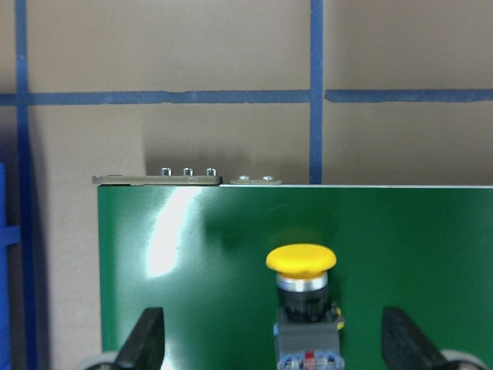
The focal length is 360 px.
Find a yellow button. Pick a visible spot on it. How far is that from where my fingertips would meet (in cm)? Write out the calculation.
Where the fingertips would meet: pixel (276, 314), depth ≈ 16.0 cm
Yellow button: pixel (296, 261), depth ≈ 22.4 cm
Ahead = object depth - fingertip depth = 22.4 - 16.0 = 6.4 cm
Right of the fingertips ≈ 1.8 cm
Down from the fingertips ≈ -1.0 cm
Straight-line distance = sqrt(ahead^2 + right^2 + down^2) = sqrt(6.4^2 + 1.8^2 + (-1.0)^2) = 6.7 cm
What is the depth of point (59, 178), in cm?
30.4
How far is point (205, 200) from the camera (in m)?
0.231
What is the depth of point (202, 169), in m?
0.301
